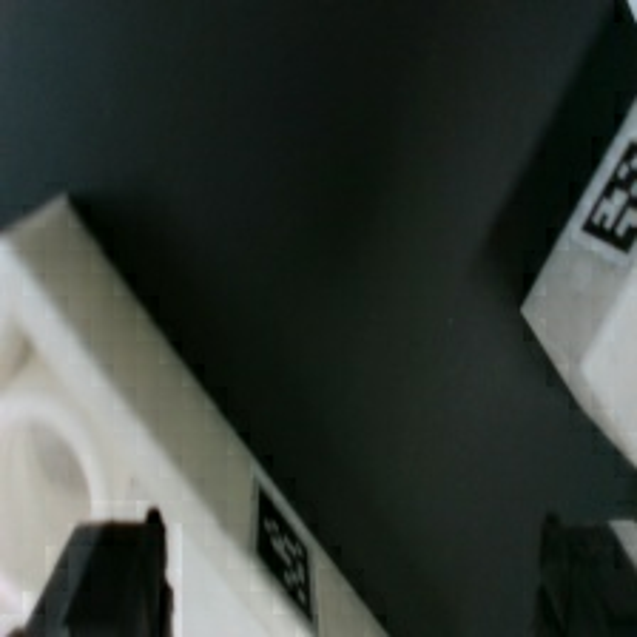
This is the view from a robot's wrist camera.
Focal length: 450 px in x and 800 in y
What's the camera's distance to the tag located at column 285, row 541, in cm?
13.4 cm.

Depth of point column 317, row 240 from the viewer, in cm?
13.3 cm.

Depth estimate for point column 248, row 578, please. Answer in cm.
11.5 cm.

Is point column 317, row 322 nearer than 11 cm to the camera or not?
No.

Work out how far point column 248, row 578 is from the tag located at column 285, row 541. Answer in cm.
2.1 cm.

Point column 254, row 547 and point column 379, row 518: which one is nearer to the camera?
Point column 254, row 547.

